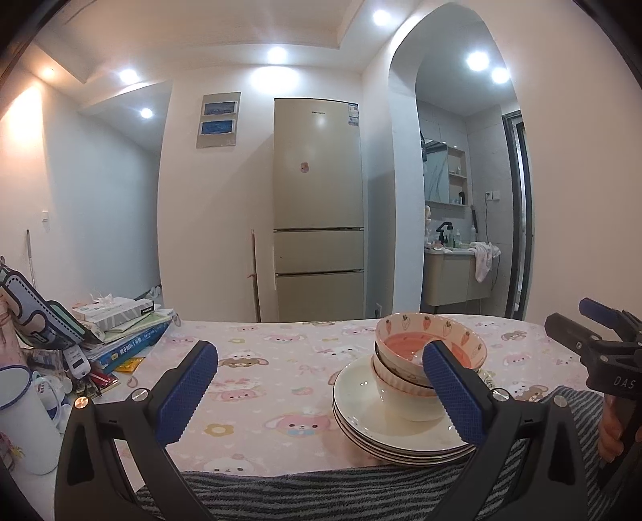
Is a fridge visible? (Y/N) Y
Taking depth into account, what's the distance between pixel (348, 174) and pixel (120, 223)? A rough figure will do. 10 feet
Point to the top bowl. (401, 341)
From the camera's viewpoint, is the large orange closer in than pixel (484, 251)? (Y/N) No large orange in this image
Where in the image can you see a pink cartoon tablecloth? (273, 360)
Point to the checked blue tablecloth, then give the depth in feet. Not found
